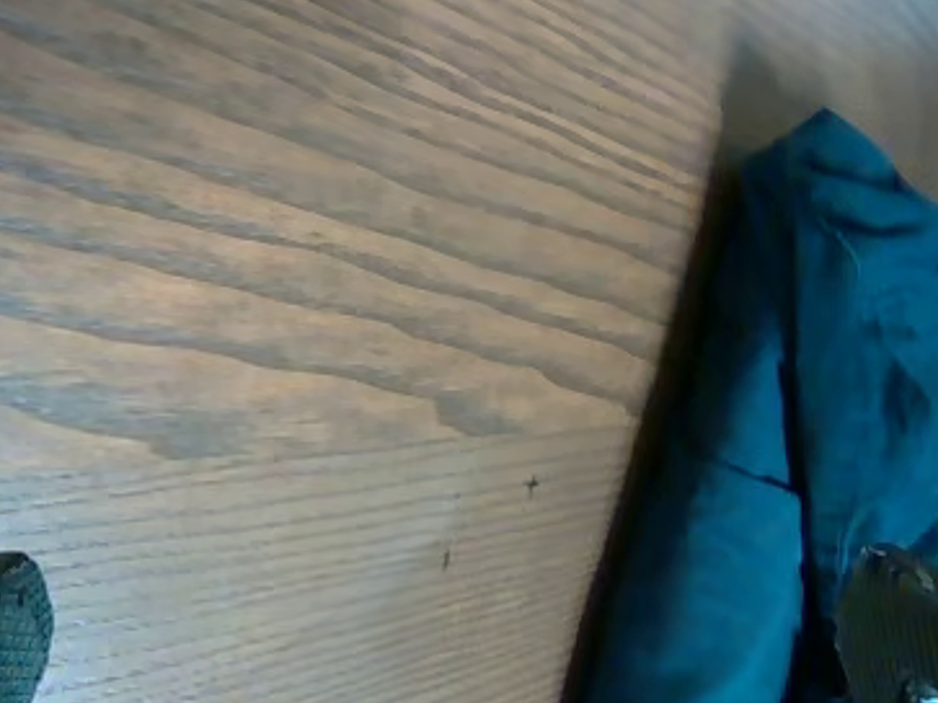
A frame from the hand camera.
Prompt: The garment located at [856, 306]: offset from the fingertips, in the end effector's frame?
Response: Right 138 mm / down 55 mm / forward 181 mm

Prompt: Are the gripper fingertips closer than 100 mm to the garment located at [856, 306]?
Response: No

